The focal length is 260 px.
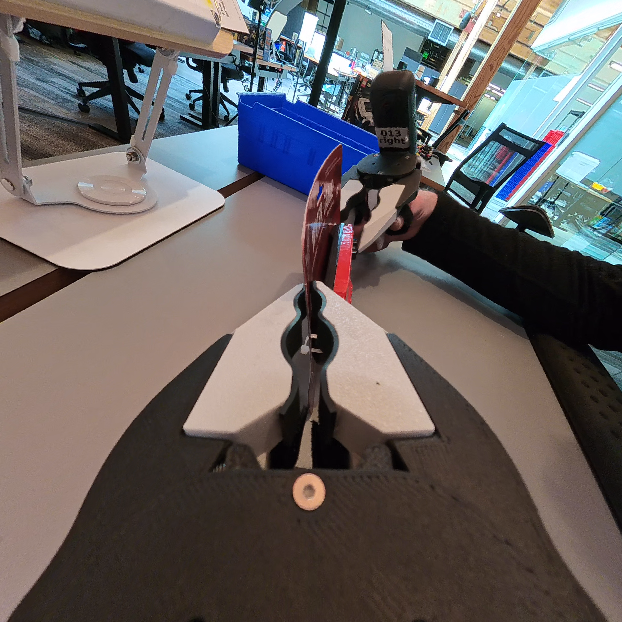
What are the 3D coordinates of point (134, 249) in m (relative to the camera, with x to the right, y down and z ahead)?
(-0.172, -0.060, 0.254)

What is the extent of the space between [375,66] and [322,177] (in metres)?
6.56

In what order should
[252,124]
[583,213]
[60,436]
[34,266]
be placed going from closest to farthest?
[60,436], [34,266], [252,124], [583,213]

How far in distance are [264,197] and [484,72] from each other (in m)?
4.03

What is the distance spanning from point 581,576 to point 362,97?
2063 millimetres

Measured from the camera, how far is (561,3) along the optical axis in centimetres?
431.5

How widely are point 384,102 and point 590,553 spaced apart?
43.6 cm

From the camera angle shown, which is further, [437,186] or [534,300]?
[437,186]

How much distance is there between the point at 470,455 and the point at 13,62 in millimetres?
317

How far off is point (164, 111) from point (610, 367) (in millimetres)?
3718

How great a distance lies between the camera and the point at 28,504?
0.411 feet

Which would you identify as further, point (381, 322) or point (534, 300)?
point (534, 300)

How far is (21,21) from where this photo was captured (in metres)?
0.16

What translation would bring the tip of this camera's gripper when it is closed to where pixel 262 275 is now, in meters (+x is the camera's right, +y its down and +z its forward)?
(-0.055, -0.025, 0.143)

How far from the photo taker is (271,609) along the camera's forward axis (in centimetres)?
3.7

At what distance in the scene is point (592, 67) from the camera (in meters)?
3.34

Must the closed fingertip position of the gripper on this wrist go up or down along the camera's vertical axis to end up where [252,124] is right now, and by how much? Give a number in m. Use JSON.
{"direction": "up", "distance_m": 0.293}

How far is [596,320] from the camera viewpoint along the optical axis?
0.36m

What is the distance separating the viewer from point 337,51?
498.7 cm

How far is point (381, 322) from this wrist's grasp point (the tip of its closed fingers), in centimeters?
17.8

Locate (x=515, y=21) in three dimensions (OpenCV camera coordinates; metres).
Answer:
(2.061, -2.914, 2.625)

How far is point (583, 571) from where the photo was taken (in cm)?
18.9

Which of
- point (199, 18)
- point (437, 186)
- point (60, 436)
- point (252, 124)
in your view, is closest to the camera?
point (60, 436)

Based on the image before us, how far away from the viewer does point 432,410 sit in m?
0.07

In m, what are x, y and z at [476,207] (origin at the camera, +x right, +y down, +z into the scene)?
(1.343, -0.836, 2.115)

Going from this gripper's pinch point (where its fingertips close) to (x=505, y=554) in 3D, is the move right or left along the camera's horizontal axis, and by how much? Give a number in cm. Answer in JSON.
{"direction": "right", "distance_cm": 3.1}

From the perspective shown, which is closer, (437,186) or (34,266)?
(34,266)
